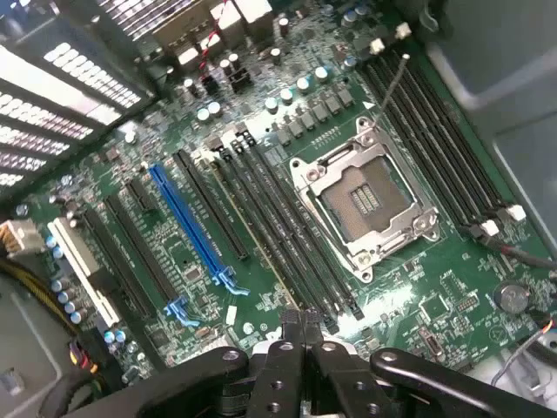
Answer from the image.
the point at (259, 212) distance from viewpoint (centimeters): 24.6
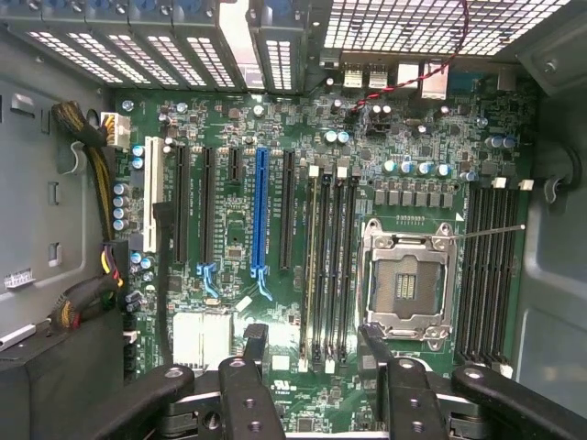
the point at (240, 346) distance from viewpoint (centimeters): 29.0
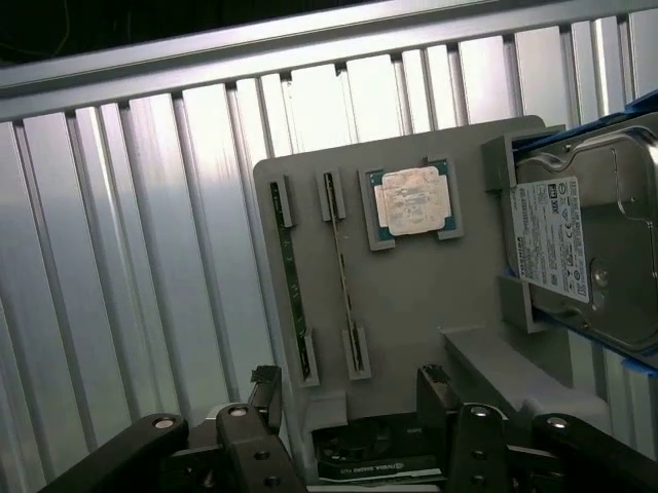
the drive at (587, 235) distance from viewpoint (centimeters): 18.5
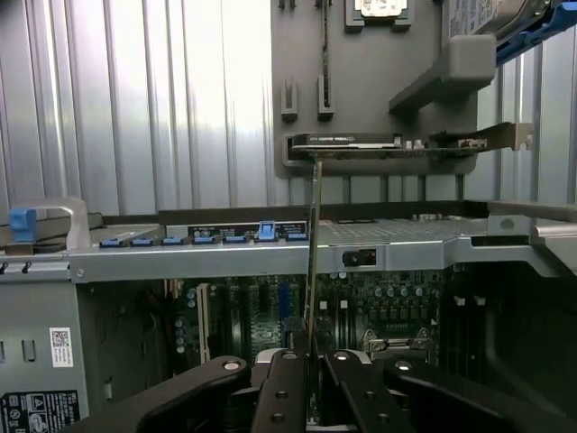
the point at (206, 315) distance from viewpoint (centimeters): 35.5
